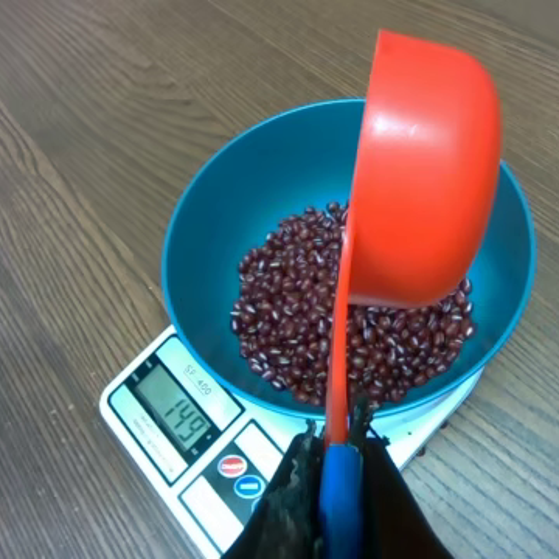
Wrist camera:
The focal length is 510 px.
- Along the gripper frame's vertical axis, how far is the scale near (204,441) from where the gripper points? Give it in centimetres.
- 12.4 cm down
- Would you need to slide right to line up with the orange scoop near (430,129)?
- Yes
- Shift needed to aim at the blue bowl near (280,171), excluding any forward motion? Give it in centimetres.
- 4.3 cm to the left, then 0.7 cm up
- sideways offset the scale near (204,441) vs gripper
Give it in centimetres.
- 8.2 cm to the left
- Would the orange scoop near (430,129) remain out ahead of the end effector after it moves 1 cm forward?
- Yes
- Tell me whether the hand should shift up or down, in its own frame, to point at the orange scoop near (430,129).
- Up
